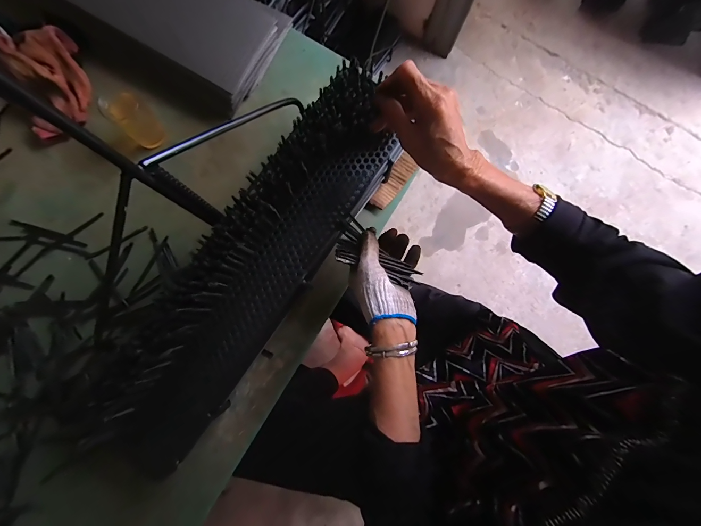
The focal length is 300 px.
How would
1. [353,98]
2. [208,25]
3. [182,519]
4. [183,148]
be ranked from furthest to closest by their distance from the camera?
1. [208,25]
2. [182,519]
3. [353,98]
4. [183,148]

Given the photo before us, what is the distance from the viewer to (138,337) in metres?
0.355

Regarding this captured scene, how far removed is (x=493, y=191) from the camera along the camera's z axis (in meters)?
0.341

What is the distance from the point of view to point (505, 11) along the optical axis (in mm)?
1319

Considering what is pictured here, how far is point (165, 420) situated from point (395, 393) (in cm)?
32.1

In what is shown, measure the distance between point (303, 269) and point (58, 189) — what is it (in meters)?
0.460

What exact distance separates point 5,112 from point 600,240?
36.41 inches

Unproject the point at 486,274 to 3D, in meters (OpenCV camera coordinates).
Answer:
(0.515, 0.045, 1.124)

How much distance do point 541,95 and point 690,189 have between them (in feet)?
2.298

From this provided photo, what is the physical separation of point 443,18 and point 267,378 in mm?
1409

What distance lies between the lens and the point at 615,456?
0.647 ft

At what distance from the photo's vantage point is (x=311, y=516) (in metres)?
0.980

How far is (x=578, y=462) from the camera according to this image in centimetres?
21.9

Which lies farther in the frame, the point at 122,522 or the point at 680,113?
the point at 680,113

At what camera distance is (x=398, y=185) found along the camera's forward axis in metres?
0.511

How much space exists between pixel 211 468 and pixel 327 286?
0.335 metres

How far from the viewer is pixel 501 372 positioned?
388 millimetres

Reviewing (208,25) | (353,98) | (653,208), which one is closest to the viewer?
(353,98)

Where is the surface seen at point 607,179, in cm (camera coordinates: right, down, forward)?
(102.1, -33.1, 117.8)

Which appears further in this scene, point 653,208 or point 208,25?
point 653,208

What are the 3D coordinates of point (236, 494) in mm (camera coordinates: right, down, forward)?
(-370, 752, 962)

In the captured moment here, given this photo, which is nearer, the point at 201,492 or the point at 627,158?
the point at 201,492

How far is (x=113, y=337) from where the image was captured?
46.8 centimetres
